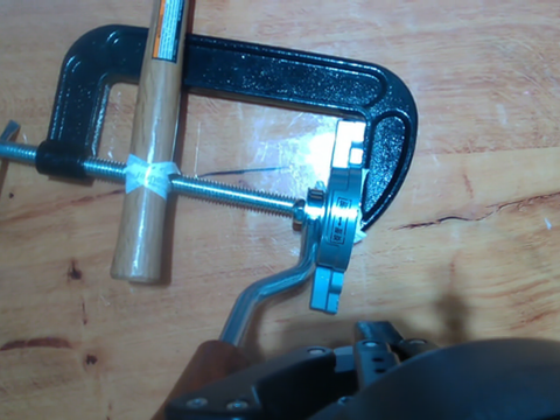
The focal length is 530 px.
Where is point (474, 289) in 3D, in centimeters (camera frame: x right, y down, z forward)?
(15.7, 6.5, 42.7)

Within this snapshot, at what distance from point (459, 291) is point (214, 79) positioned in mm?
264

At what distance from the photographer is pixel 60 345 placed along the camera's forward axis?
448 millimetres

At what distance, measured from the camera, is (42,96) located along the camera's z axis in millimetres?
457

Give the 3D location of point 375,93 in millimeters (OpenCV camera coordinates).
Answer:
(77, -94, 426)

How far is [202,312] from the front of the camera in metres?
0.441

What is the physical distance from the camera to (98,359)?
445 mm

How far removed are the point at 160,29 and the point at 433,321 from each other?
31.6 cm

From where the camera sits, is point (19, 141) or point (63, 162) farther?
point (19, 141)

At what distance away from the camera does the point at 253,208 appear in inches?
17.29

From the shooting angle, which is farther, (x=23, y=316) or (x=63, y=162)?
(x=23, y=316)

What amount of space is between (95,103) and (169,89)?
0.242ft

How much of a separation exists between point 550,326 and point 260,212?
9.85 inches

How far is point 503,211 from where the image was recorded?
1.402ft

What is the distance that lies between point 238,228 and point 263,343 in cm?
9.8

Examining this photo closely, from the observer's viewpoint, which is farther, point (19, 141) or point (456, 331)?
point (19, 141)

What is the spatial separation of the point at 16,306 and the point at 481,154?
408 mm

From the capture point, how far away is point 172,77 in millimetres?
410

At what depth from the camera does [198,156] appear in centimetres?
44.7

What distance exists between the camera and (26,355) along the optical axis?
0.449 m

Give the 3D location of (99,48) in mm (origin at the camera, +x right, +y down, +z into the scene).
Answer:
(-148, -133, 439)
